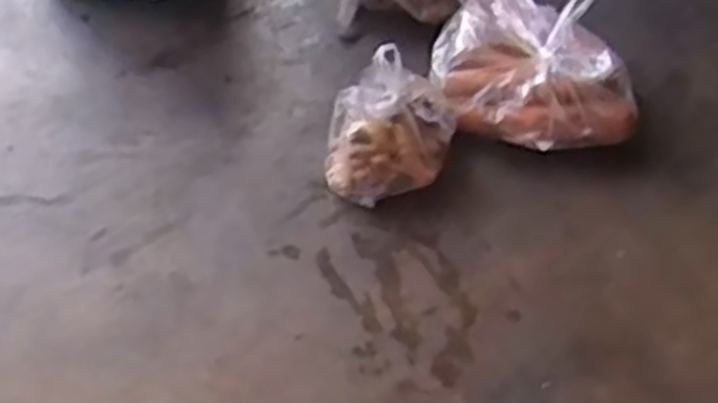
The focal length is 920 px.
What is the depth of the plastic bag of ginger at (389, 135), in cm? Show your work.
Endpoints: (389, 43), (389, 197)
Actual size ≈ 17.7 cm
Apparent size = 197 - 43 = 154 px
Distance = focal length · actual size / apparent size = 920 · 17.7 / 154 = 105.7 cm
